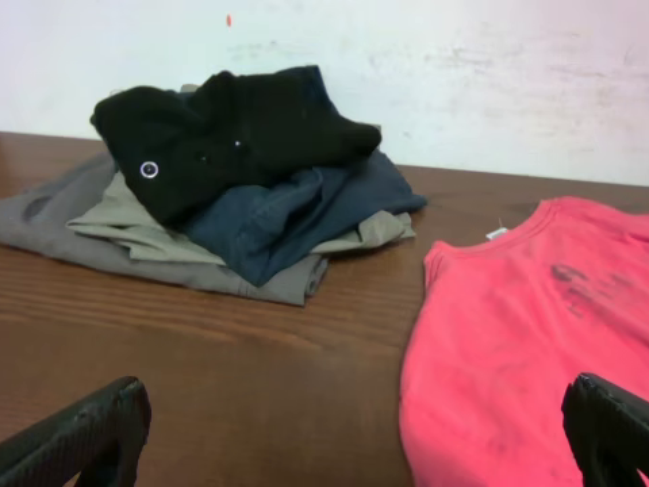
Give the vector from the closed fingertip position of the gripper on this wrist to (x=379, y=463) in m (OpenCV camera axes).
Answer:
(0.025, 0.092, 0.153)

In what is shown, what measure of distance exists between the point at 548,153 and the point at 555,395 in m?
0.39

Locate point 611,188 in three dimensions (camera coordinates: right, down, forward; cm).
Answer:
(39.0, -7.4, 56.3)

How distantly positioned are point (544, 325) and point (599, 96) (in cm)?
35.2

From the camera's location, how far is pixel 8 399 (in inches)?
11.25

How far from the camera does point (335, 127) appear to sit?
17.37 inches

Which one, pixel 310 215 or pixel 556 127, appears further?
pixel 556 127

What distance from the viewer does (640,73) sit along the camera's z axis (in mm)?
496

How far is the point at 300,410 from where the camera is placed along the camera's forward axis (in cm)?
27.8

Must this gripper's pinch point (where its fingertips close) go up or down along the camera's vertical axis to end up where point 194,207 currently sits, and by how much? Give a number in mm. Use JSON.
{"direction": "up", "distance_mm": 63}

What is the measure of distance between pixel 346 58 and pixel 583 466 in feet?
1.74

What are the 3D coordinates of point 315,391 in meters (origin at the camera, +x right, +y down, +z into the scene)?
(-0.005, 0.098, 0.291)

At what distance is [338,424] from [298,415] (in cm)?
2.6

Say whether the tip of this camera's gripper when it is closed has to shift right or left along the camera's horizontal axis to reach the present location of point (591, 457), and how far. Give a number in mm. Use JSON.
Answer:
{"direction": "right", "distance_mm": 45}

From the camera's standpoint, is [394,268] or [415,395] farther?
[394,268]

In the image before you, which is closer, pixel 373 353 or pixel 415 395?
pixel 415 395

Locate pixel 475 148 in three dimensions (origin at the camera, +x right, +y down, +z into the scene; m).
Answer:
(0.204, -0.129, 0.578)

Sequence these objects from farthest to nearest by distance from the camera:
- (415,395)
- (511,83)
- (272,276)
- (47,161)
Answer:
(47,161)
(511,83)
(272,276)
(415,395)

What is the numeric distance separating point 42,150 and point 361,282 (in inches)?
19.40

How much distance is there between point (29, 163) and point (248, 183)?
0.37 metres

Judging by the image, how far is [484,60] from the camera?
515 millimetres

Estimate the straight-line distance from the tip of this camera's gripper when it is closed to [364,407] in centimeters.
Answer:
19.9

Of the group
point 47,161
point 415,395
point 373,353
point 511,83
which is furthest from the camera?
point 47,161

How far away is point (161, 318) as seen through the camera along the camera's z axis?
347 millimetres

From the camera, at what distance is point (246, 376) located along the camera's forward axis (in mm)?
301

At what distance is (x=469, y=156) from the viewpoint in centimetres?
58.5

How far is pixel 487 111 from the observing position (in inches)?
21.62
